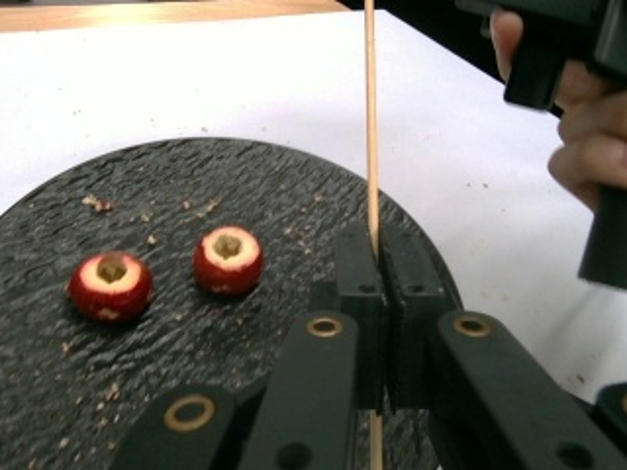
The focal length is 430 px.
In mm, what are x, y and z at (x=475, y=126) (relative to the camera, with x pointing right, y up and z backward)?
(148, 100, -384)

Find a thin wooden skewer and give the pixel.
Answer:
[369, 147]

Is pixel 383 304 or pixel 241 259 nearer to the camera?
pixel 383 304

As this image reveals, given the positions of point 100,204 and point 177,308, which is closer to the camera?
point 177,308

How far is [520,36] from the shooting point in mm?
148

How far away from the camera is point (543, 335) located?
0.23 metres

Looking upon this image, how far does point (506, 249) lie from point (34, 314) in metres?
0.26

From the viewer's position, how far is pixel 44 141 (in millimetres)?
254

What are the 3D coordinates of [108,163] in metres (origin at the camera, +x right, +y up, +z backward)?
(-0.105, 0.037, -0.221)

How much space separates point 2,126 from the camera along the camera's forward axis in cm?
25.6

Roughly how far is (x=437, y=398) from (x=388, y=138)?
11.39 inches

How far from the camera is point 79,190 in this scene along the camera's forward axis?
0.21 meters

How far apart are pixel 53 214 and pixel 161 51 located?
0.22m

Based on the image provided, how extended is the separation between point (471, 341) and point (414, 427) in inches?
4.33

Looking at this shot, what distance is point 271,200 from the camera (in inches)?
9.46

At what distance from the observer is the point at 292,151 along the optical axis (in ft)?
0.85

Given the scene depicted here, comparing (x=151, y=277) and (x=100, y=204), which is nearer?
(x=151, y=277)

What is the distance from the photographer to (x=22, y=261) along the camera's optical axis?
17.6cm
